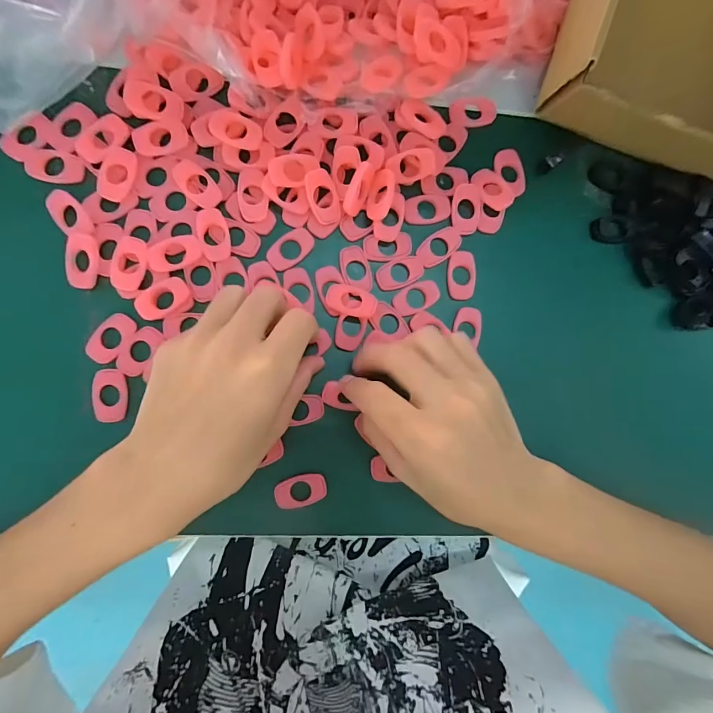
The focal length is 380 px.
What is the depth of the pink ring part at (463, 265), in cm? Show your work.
Opposite edges: (461, 250), (461, 300)
Actual size ~ 3.4 cm
Size in the image = 300 - 250 = 50 px
Depth = focal length * actual size / size in the image = 380 * 3.4 / 50 = 25.8 cm
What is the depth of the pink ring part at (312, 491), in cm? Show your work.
Opposite edges: (274, 498), (326, 484)
Actual size ~ 3.5 cm
Size in the image = sqrt((326 - 274)**2 + (498 - 484)**2) = 54 px
Depth = focal length * actual size / size in the image = 380 * 3.5 / 54 = 24.6 cm
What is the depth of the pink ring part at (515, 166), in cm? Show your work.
Opposite edges: (497, 152), (525, 191)
Actual size ~ 3.2 cm
Size in the image = sqrt((525 - 497)**2 + (191 - 152)**2) = 48 px
Depth = focal length * actual size / size in the image = 380 * 3.2 / 48 = 25.3 cm
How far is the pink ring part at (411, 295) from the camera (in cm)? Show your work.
Opposite edges: (395, 309), (438, 287)
Actual size ~ 3.2 cm
Size in the image = sqrt((438 - 395)**2 + (309 - 287)**2) = 48 px
Depth = focal length * actual size / size in the image = 380 * 3.2 / 48 = 25.3 cm
